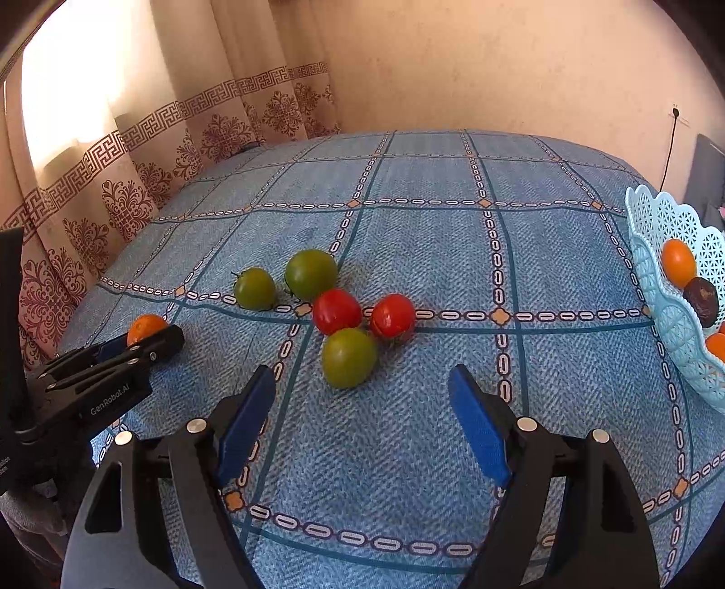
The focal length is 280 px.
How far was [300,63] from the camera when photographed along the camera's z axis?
744 millimetres

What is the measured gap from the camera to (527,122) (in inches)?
29.26

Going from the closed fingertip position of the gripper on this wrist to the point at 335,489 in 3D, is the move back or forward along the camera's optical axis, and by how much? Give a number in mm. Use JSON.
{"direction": "back", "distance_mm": 22}

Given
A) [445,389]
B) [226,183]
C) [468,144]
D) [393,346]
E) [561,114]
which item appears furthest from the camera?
[561,114]

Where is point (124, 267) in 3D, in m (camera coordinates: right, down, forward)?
(-0.317, -0.041, 0.275)

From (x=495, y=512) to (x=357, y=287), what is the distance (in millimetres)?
158

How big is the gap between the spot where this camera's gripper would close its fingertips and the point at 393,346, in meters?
0.031

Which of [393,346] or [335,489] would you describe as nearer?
[335,489]

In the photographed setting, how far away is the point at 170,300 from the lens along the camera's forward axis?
20.8 cm

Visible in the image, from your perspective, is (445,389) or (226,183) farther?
(226,183)

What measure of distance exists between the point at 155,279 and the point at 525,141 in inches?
21.41

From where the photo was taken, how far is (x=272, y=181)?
32.5 cm

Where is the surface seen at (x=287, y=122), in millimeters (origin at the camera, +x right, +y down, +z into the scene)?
(-204, -498, 663)

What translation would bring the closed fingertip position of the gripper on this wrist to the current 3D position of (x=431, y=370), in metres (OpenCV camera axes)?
(0.037, 0.002, 0.010)

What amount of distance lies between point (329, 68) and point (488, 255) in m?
1.086

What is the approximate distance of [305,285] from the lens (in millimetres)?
171

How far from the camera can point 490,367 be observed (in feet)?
0.436

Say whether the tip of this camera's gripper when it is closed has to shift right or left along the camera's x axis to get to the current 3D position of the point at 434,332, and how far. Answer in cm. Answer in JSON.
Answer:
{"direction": "right", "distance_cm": 4.2}

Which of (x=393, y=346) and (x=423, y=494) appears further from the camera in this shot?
(x=393, y=346)

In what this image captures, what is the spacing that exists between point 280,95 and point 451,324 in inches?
30.43

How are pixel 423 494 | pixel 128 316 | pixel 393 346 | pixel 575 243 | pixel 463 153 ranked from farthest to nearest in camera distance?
pixel 463 153 > pixel 128 316 > pixel 575 243 > pixel 393 346 > pixel 423 494

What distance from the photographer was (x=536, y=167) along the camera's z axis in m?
0.264

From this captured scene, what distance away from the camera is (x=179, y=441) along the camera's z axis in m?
0.060

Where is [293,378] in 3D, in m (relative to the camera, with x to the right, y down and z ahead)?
(-0.037, 0.046, 0.149)

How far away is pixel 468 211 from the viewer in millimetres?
225

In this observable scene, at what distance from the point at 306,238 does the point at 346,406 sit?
15.3 centimetres

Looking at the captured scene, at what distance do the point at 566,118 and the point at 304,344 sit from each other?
1174 mm
